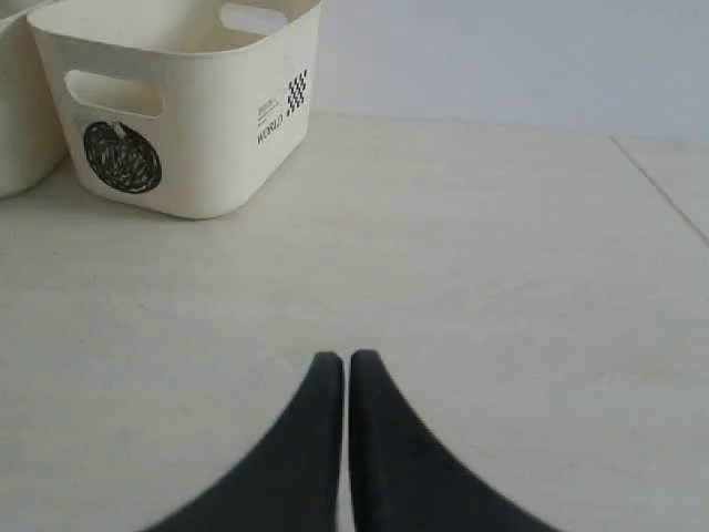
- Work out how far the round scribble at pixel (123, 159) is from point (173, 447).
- 240 mm.
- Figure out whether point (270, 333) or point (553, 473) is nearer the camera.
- Point (553, 473).
